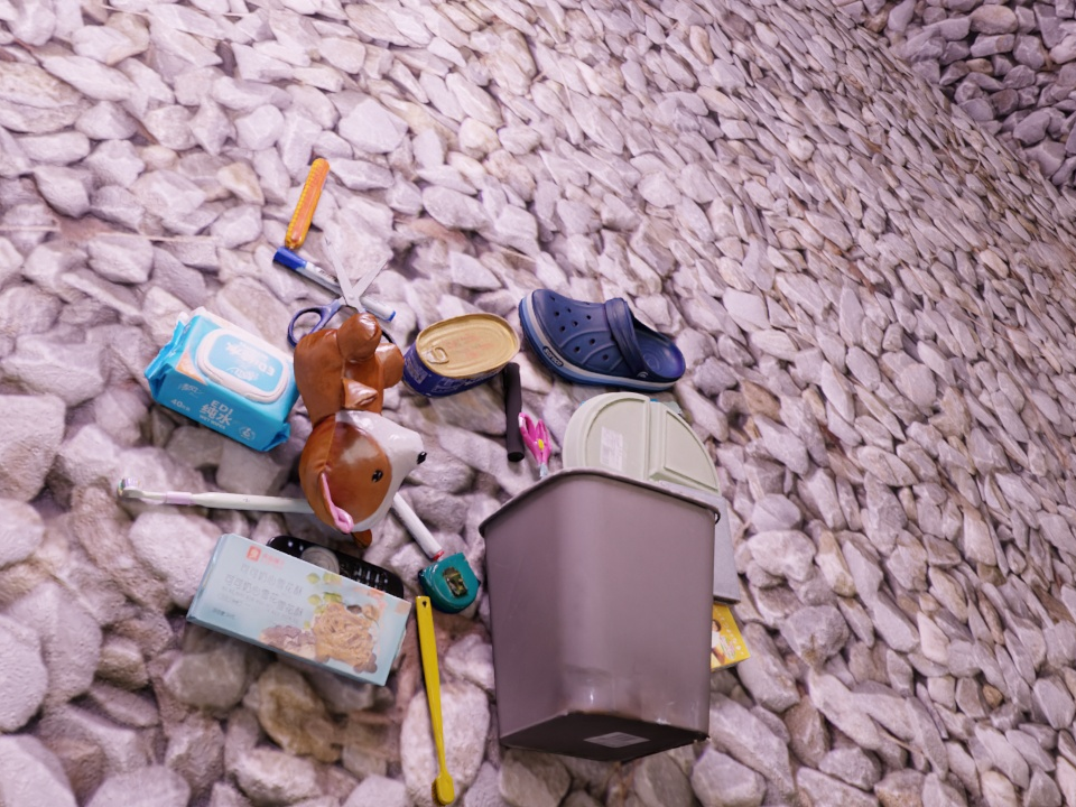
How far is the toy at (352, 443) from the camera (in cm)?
94.0
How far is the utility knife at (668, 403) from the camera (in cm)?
128.6
